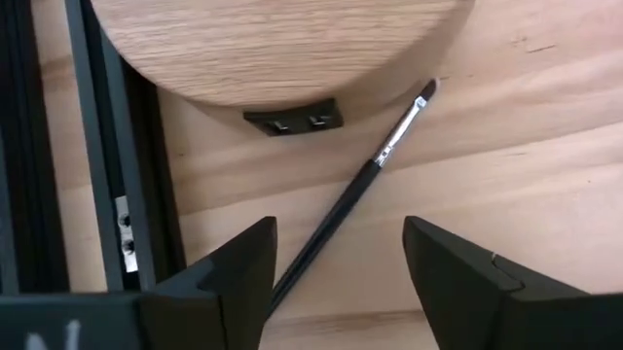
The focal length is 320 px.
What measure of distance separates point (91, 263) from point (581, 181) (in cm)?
19.8

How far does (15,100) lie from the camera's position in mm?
131

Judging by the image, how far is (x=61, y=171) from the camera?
5.54 inches

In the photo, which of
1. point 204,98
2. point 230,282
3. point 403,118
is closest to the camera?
point 230,282

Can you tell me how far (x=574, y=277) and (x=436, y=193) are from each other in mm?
55

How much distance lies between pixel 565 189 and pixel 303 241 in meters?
0.098

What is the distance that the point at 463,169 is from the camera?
0.388ft

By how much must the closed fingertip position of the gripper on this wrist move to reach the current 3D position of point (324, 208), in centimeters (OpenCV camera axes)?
(-0.6, -0.7, 1.4)

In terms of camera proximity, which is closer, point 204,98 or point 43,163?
point 204,98

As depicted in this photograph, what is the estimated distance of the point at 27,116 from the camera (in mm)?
133

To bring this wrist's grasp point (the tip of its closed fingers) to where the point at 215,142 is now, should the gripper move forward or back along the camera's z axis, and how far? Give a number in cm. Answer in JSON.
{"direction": "forward", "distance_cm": 2.2}

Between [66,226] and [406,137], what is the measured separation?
0.496ft

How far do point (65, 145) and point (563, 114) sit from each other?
0.207m

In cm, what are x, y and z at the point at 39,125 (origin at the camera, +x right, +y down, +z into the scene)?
(-12.2, -2.3, 13.8)

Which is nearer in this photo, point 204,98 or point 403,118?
point 204,98

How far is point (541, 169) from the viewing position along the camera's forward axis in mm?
115

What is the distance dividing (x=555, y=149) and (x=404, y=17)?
0.246 feet

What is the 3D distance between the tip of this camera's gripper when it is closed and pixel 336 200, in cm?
1.7

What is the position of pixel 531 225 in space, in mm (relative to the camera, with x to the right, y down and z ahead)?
(79, 17, 114)

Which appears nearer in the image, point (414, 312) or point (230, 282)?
point (230, 282)

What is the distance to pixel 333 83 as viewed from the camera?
9.6 centimetres

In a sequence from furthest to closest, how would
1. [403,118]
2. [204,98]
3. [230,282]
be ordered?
[403,118], [204,98], [230,282]

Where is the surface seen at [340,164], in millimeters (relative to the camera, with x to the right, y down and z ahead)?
(10, -5, 124)

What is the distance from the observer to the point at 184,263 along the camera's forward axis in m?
0.129

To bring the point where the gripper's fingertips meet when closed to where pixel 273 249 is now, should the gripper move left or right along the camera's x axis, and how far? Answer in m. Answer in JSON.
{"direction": "left", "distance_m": 0.023}

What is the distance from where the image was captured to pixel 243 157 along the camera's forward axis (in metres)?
0.130

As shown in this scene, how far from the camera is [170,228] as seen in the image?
0.127m
